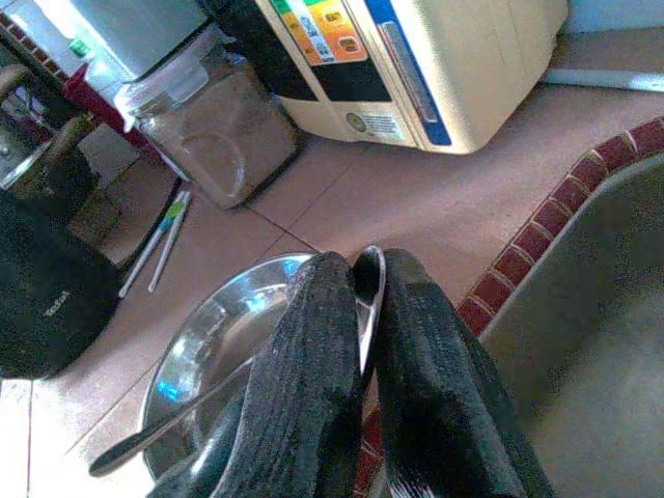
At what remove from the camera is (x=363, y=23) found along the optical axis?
233 mm

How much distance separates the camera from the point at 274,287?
28.9 centimetres

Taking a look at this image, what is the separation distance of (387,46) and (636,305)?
9.86 inches

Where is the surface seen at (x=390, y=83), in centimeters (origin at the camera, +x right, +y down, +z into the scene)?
(3.8, -10.0, 25.9)

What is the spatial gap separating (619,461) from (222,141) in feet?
1.284

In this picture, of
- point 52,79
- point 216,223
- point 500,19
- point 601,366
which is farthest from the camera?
point 52,79

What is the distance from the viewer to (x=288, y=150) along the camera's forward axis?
0.415 metres

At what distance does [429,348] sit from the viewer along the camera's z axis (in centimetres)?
6.4

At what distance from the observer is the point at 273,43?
1.030 ft

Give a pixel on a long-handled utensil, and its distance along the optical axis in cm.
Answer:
[171,423], 24.6 cm

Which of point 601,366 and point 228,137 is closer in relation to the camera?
point 601,366

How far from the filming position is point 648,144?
237 millimetres

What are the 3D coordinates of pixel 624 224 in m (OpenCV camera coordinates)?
(0.181, -0.012, 0.253)

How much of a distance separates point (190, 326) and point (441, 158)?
21.9cm

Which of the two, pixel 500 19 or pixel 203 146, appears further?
pixel 203 146

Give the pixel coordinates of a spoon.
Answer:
[368,296]

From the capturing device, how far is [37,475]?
1.090 ft

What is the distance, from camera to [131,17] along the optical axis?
33.6 centimetres

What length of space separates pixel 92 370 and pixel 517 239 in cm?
38.2
